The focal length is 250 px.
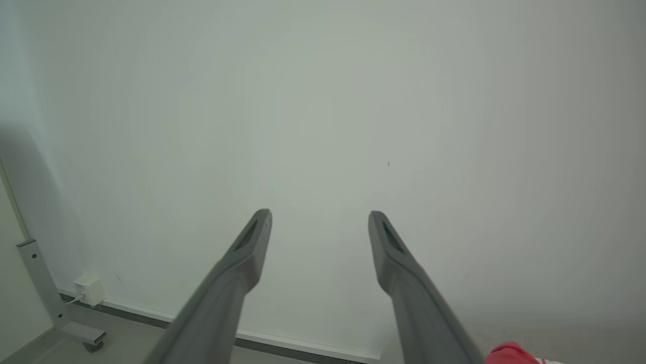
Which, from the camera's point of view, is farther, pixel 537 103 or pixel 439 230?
pixel 439 230

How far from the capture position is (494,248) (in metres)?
0.489

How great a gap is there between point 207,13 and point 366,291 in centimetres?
69.6

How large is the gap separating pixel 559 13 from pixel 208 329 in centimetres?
57.5

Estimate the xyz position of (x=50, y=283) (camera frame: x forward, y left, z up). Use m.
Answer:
(0.713, 0.834, -0.250)

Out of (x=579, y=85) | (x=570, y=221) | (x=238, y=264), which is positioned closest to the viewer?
(x=238, y=264)

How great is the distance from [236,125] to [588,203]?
0.699 metres

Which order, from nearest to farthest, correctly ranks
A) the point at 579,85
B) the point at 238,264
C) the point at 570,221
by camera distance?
1. the point at 238,264
2. the point at 579,85
3. the point at 570,221

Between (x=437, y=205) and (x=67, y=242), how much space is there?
3.950 ft

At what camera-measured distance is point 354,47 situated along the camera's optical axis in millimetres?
436

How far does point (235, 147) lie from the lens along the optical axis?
56.3 cm

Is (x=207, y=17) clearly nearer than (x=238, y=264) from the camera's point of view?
No

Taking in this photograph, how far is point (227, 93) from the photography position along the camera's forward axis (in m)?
0.526

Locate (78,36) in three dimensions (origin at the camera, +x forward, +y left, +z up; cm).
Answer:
(56.8, 60.2, 41.1)

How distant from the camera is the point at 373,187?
0.513 metres

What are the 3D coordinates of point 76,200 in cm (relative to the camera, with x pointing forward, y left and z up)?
(76.1, 78.8, 0.7)

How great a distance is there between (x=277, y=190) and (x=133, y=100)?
1.389 ft

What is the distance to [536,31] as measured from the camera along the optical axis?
0.358m

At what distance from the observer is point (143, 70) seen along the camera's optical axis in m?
0.556

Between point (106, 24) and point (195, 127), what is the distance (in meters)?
0.315

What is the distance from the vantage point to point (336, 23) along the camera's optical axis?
429mm

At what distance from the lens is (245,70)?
1.637 feet

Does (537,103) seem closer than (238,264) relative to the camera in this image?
No
